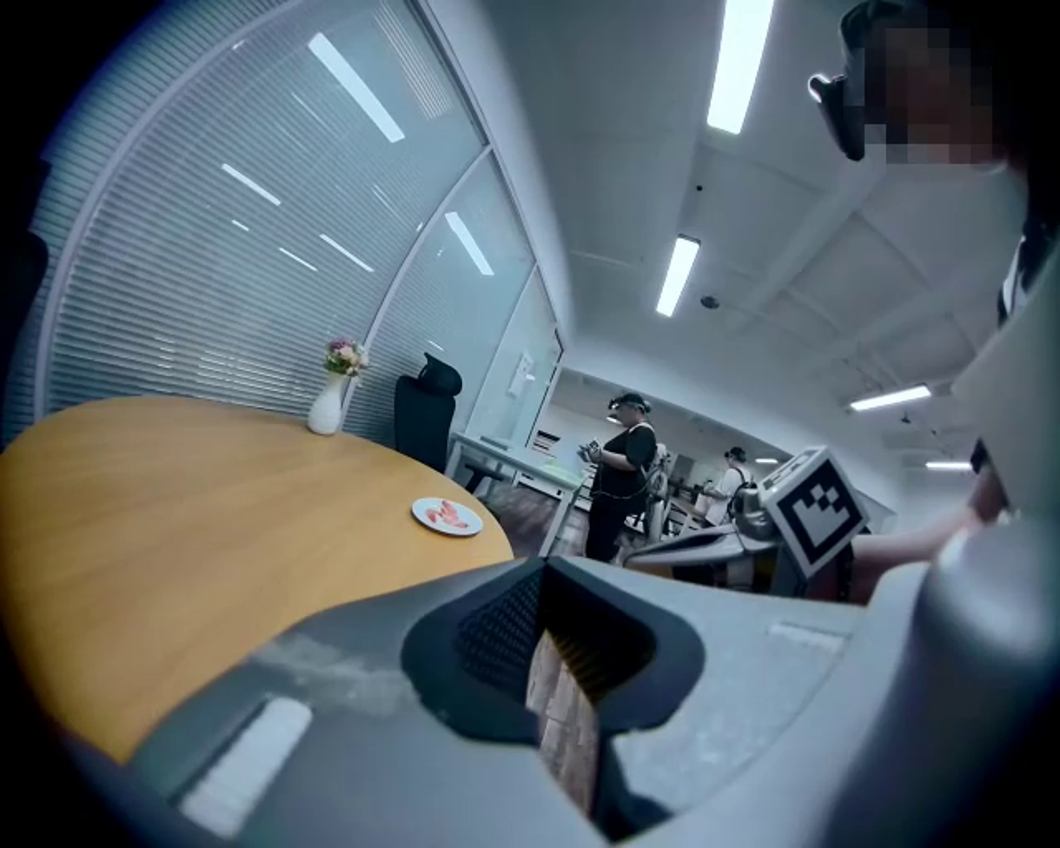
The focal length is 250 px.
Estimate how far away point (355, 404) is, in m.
1.00
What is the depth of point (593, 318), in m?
3.91
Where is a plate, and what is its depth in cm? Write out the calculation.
Position in the image: (448, 517)
Endpoints: (410, 508), (483, 526)
Size in the image = √((483 − 410)² + (526 − 508)²) = 75 px
True size ≈ 15.8 cm
Distance = focal length × true size / size in the image = 250 × 15.8 / 75 = 52.7 cm
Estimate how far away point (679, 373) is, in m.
3.44
